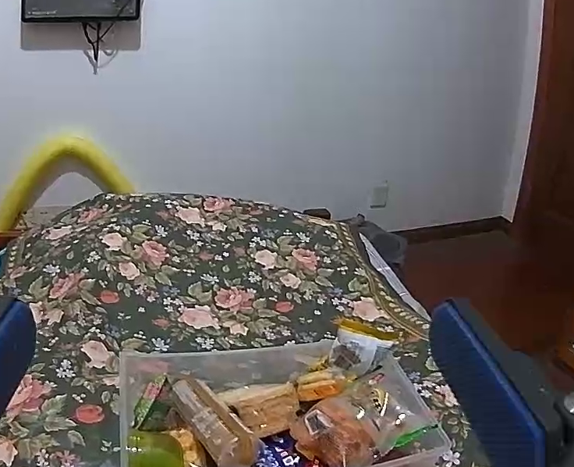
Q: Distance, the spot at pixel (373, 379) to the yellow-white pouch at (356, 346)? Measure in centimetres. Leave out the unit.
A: 4
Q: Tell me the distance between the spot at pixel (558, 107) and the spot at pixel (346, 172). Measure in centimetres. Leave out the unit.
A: 109
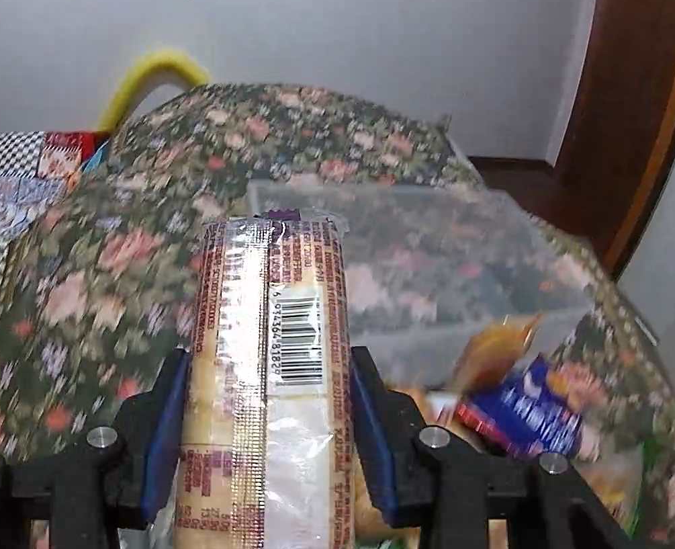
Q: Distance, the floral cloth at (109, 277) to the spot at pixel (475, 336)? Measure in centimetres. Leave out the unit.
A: 29
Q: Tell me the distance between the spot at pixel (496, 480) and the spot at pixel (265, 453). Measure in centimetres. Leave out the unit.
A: 5
